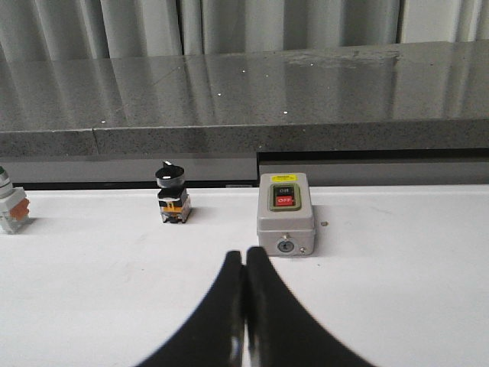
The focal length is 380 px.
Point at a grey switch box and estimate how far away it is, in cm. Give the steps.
Location: (286, 231)
Edge pixels: (257, 214), (312, 214)
Size in the image = 312 - 257 = 55 px
Real size: about 5.5 cm
Depth = focal length * real size / size in the image = 380 * 5.5 / 55 = 38.0 cm
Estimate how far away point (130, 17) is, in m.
1.092
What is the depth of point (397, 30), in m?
1.050
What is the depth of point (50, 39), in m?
1.128
